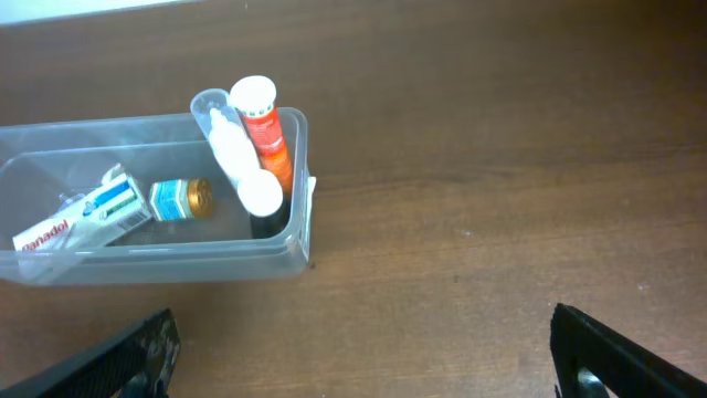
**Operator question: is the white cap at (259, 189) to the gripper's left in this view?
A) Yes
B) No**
A) Yes

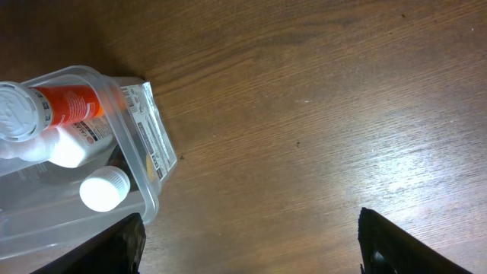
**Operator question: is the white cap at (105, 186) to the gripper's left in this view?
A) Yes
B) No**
A) Yes

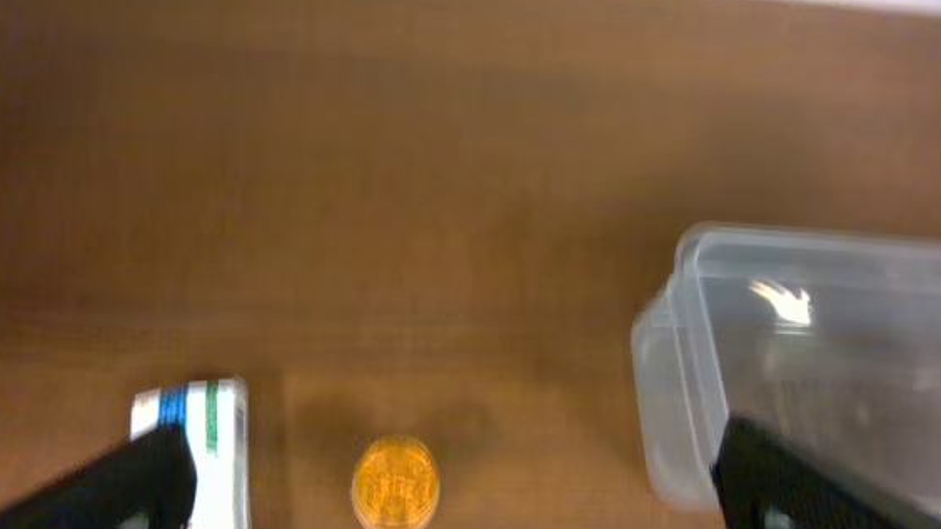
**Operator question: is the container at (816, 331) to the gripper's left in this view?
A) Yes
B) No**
B) No

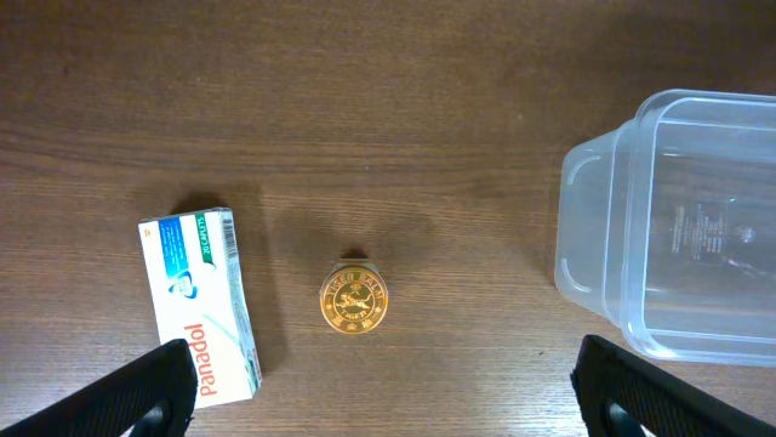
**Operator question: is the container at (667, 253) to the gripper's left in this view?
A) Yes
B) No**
B) No

